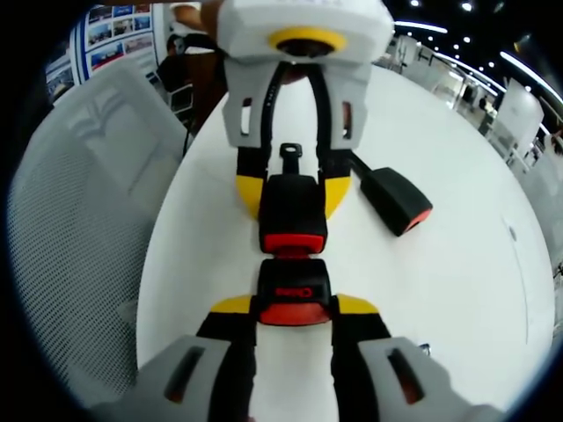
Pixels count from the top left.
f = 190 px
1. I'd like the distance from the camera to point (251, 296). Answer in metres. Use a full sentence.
The range from the camera to point (251, 296) is 0.100 metres.
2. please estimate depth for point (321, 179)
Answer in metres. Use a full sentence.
Looking through the camera, point (321, 179) is about 0.145 metres away.
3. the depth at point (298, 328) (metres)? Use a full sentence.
The camera sees point (298, 328) at a depth of 0.116 metres.
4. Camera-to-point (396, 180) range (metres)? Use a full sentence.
Seen from the camera, point (396, 180) lies at a depth of 0.167 metres.
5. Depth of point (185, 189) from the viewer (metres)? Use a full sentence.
The picture puts point (185, 189) at a depth of 0.191 metres.
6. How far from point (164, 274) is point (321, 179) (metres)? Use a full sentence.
As the crow flies, point (321, 179) to point (164, 274) is 0.159 metres.
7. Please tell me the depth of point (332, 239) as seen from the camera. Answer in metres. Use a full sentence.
Point (332, 239) lies at roughly 0.159 metres from the camera.
